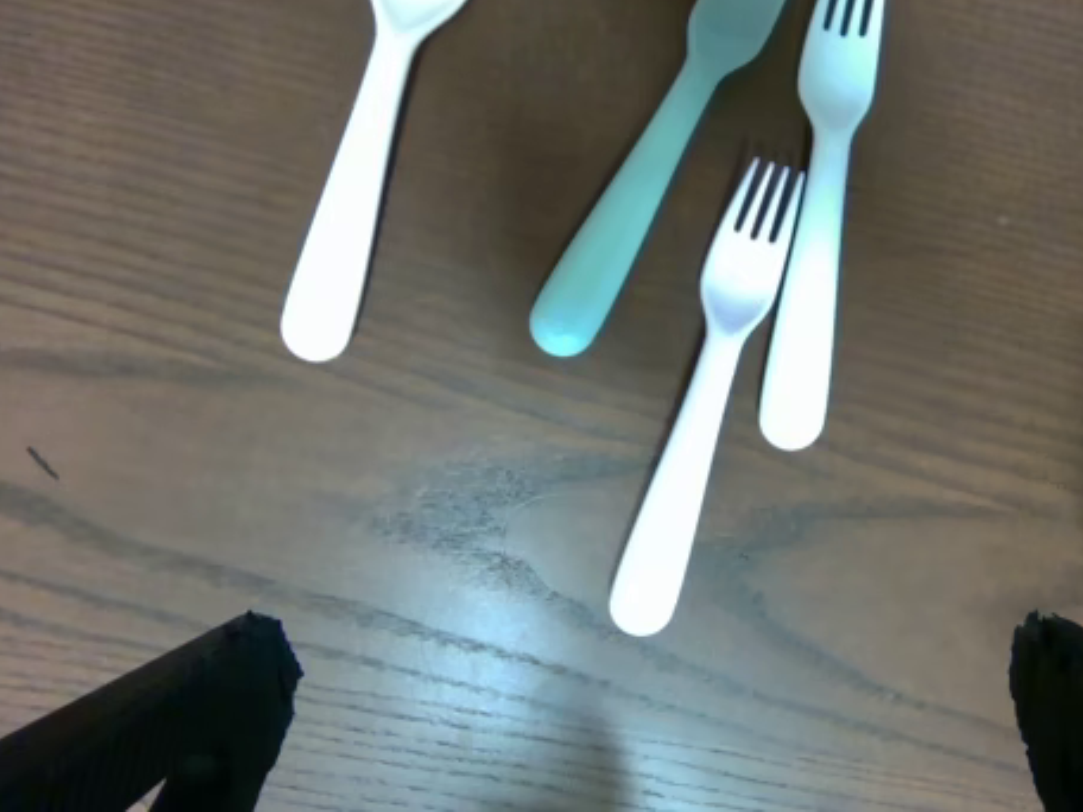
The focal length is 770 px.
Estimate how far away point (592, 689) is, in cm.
26.3
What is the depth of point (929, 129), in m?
0.26
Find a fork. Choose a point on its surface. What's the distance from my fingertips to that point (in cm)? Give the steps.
Where the fingertips would meet: at (636, 659), depth ≈ 9.5 cm
Fork: at (746, 257), depth ≈ 25.4 cm
Ahead = object depth - fingertip depth = 25.4 - 9.5 = 15.9 cm
Right of the fingertips ≈ 3.5 cm
Down from the fingertips ≈ -7.6 cm
Total distance = √(ahead² + right² + down²) = √(15.9² + 3.5² + (-7.6)²) = 18.0 cm
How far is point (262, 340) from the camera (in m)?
0.25
